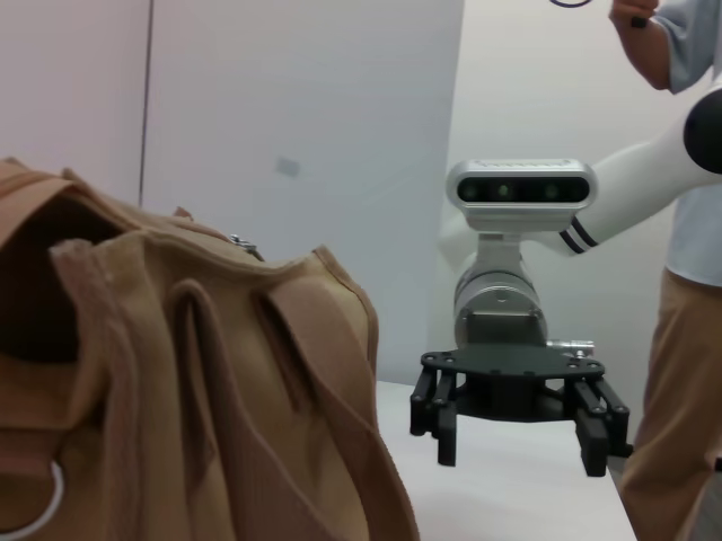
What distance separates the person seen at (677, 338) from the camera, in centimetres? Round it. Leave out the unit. 107
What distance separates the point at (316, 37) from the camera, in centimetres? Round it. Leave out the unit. 81
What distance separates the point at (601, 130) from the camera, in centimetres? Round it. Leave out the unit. 175
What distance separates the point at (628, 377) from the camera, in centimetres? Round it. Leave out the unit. 193
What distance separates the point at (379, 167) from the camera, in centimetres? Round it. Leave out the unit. 81
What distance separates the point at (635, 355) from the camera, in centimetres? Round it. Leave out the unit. 192
